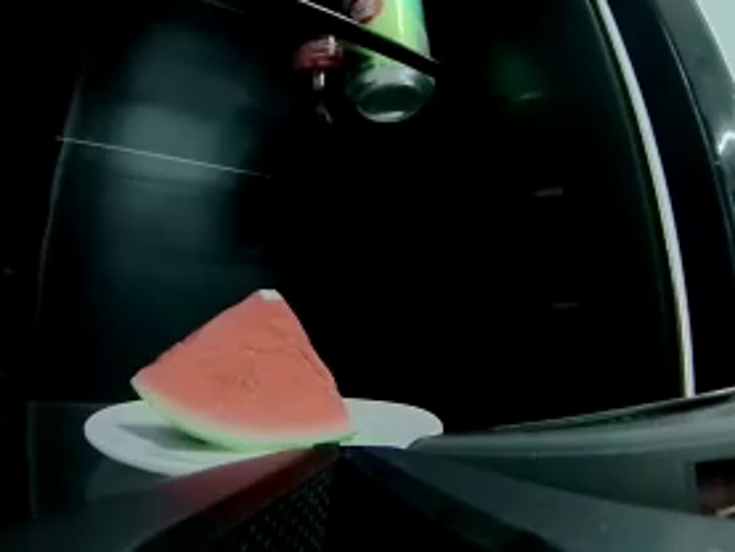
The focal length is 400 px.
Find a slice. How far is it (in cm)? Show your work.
Location: (248, 380)
Opposite edges: (188, 432), (313, 356)
Size in pixels = sqrt((313 - 188)^2 + (432 - 356)^2) = 146 px
True size ≈ 5.8 cm
Depth = focal length * true size / size in pixels = 400 * 5.8 / 146 = 15.9 cm
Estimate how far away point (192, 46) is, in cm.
38.4
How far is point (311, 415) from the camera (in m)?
0.154
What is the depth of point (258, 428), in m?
0.149
